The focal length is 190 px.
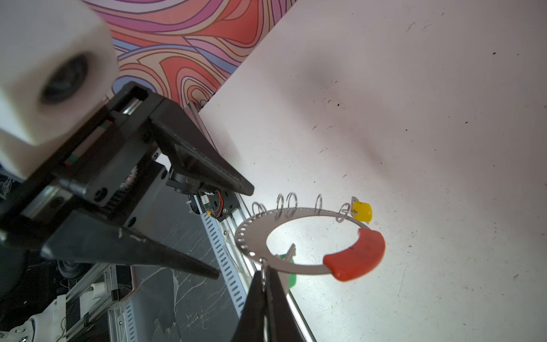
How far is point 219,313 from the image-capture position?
0.433 meters

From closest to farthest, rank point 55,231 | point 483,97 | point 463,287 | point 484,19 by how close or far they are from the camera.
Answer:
1. point 55,231
2. point 463,287
3. point 483,97
4. point 484,19

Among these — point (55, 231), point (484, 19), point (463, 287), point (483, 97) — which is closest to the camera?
point (55, 231)

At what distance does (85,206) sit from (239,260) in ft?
1.260

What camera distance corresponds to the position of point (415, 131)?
1.133 ft

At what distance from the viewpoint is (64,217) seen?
0.327 feet

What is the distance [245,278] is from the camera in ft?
1.393

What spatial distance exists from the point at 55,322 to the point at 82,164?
3.121ft

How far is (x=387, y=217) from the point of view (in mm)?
334

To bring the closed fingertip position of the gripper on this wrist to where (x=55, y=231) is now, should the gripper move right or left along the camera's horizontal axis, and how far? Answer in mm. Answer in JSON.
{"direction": "left", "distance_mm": 94}

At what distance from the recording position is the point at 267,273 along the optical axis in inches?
3.43

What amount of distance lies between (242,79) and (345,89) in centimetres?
30.5

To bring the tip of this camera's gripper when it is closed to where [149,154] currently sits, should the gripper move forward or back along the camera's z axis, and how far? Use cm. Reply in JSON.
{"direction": "forward", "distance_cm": 5.1}

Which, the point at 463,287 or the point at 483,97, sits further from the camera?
the point at 483,97

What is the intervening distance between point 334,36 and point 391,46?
0.435 feet

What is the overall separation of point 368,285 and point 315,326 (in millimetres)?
118

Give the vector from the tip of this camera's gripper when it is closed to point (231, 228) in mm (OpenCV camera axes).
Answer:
(-74, 85, 381)

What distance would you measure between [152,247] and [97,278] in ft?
2.730

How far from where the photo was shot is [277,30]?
1.850 ft

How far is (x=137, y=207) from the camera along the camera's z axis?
0.138m

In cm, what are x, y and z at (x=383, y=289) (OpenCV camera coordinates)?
(19.9, 18.2, 31.5)

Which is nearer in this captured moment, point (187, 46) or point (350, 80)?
point (350, 80)

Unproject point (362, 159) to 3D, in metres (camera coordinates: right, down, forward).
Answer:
(0.197, -0.021, 0.375)

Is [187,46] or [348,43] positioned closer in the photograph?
[348,43]

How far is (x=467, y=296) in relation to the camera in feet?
0.888

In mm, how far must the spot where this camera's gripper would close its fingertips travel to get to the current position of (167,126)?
101

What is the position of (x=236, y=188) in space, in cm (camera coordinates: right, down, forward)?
(-1.9, 1.3, 14.4)
